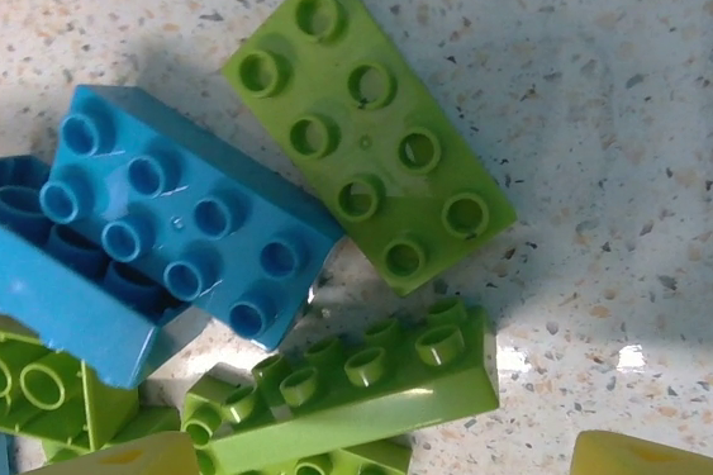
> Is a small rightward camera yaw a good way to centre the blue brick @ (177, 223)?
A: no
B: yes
A
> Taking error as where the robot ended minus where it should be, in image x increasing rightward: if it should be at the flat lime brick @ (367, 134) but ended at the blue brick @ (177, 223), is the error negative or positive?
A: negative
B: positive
A
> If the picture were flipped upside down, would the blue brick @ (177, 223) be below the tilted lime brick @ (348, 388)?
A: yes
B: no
A
